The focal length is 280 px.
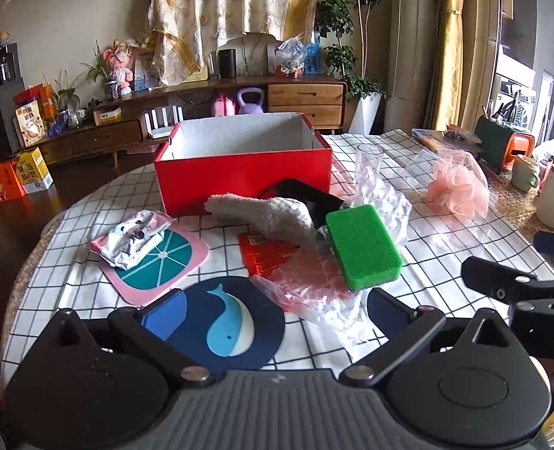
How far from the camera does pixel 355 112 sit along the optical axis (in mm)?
1781

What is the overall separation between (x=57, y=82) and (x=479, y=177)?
8.461 ft

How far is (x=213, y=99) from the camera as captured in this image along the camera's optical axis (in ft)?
5.641

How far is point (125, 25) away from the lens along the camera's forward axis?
1378 mm

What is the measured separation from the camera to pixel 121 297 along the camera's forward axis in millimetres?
324

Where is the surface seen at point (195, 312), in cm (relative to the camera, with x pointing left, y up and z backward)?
(9.6, -10.3, -31.2)

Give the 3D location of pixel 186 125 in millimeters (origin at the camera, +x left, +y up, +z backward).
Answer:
(196, 214, -557)

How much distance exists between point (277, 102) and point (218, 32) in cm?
62.1

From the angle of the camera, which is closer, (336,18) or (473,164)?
(473,164)

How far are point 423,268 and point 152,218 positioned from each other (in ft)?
1.384

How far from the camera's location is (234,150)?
608 mm

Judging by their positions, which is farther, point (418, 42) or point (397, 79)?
point (397, 79)

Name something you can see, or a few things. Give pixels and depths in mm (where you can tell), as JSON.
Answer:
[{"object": "wipes pack", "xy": [130, 238], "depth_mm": 388}, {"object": "red packet", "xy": [265, 251], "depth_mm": 389}, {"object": "red box", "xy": [242, 176], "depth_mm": 425}, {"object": "pink mesh bath puff", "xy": [456, 189]}, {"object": "grey fluffy sock", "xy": [269, 214], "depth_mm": 373}, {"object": "green sponge", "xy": [362, 245], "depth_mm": 326}]

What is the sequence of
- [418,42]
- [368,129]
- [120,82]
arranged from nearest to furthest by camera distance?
[418,42] < [120,82] < [368,129]

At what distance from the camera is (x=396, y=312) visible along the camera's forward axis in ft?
0.348

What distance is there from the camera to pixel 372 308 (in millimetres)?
127

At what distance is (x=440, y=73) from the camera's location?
1.401 metres

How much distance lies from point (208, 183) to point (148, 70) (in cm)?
175.8
